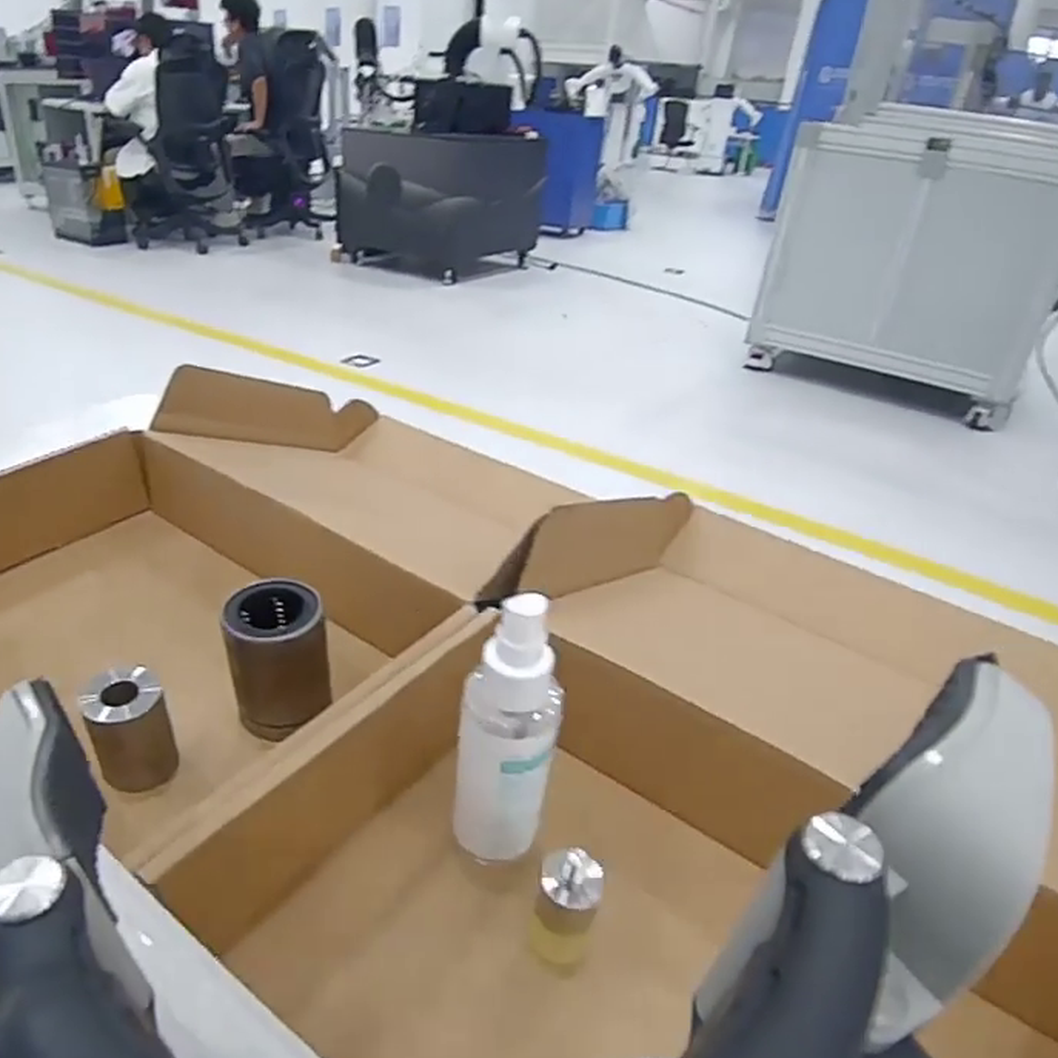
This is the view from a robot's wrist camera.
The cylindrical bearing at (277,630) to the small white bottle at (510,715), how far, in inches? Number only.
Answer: 5.3
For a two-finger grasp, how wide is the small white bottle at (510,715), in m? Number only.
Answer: 0.040
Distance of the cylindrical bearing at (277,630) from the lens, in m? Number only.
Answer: 0.362
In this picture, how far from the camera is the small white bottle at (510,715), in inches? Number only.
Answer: 11.4
